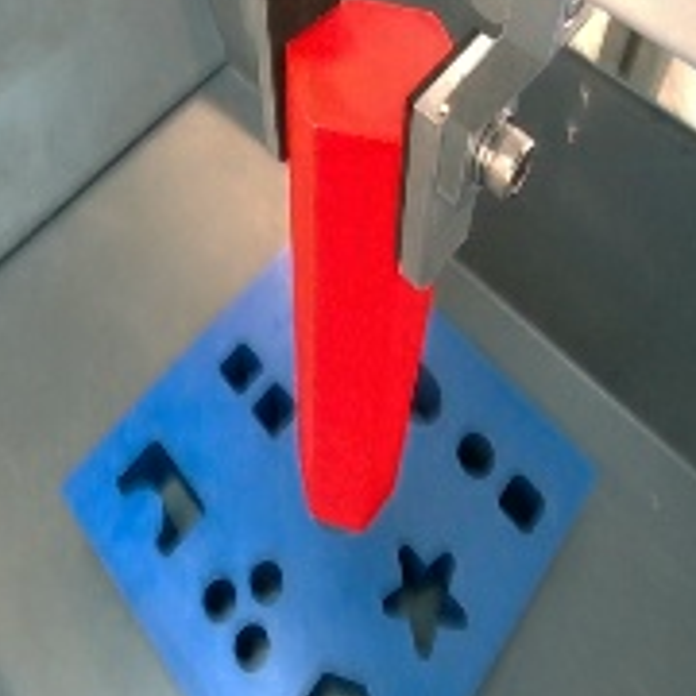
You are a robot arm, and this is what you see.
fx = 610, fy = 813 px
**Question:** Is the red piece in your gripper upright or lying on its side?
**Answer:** Upright

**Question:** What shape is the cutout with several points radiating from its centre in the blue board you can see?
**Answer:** Star

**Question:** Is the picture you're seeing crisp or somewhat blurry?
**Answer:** Somewhat blurry

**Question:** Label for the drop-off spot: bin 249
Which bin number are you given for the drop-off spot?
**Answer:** Bin 249

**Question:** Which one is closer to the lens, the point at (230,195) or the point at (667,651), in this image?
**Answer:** the point at (667,651)

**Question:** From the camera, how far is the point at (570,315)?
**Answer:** about 42.6 centimetres

